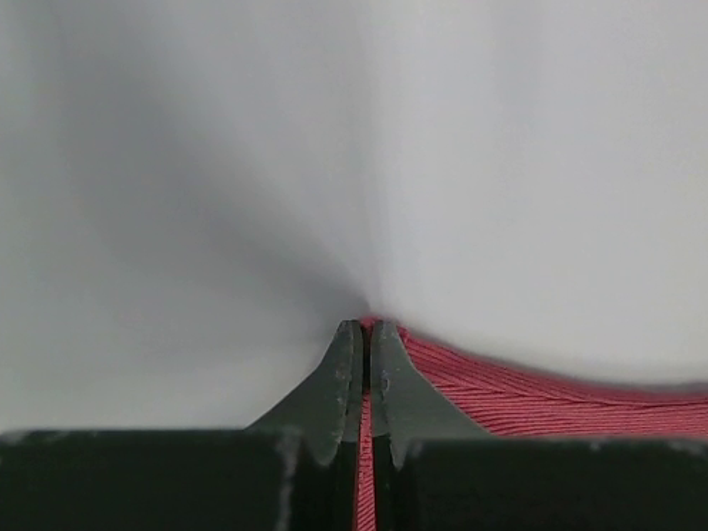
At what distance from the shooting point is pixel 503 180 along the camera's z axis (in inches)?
6.01

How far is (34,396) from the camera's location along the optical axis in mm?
141

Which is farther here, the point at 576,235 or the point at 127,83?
the point at 576,235

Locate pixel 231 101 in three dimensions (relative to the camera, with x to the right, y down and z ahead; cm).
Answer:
(-2.8, -3.8, 12.9)

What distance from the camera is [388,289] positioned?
155 millimetres

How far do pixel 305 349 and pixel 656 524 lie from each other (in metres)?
0.128

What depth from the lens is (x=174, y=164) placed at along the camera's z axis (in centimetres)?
13.1

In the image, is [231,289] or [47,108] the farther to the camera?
[231,289]

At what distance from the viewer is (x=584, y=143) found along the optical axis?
0.509ft

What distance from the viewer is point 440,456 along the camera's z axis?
3.4 centimetres

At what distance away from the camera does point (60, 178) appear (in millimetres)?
126

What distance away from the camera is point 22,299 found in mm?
132

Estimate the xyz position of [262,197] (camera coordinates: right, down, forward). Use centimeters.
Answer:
(-2.2, -1.7, 13.8)

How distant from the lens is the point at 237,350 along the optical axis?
0.492 feet

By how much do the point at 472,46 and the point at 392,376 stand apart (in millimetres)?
87

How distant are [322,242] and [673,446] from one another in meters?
0.117

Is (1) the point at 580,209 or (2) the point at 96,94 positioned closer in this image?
(2) the point at 96,94

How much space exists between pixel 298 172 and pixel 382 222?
0.086ft

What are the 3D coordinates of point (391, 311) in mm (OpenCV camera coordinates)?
(11, 13, 158)

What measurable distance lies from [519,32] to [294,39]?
0.058m

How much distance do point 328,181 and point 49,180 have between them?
0.208 feet
